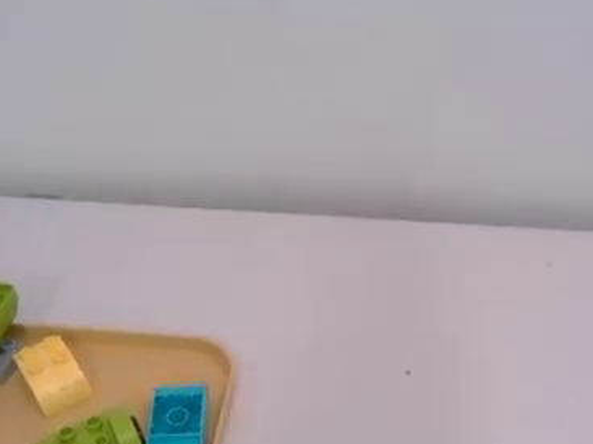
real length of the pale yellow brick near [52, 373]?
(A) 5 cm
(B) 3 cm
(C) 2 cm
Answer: A
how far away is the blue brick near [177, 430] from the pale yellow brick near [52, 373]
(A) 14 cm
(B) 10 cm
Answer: B
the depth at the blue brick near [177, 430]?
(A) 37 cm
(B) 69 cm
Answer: A
